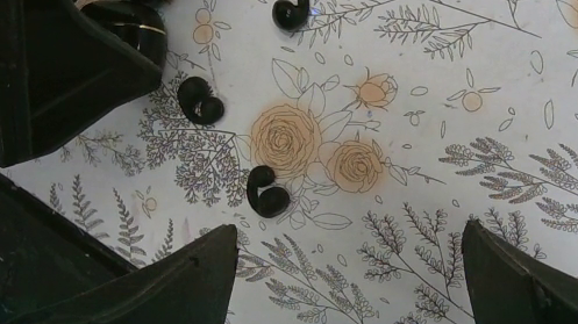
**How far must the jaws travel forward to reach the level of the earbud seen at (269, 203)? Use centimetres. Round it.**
6 centimetres

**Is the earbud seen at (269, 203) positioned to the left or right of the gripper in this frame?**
left

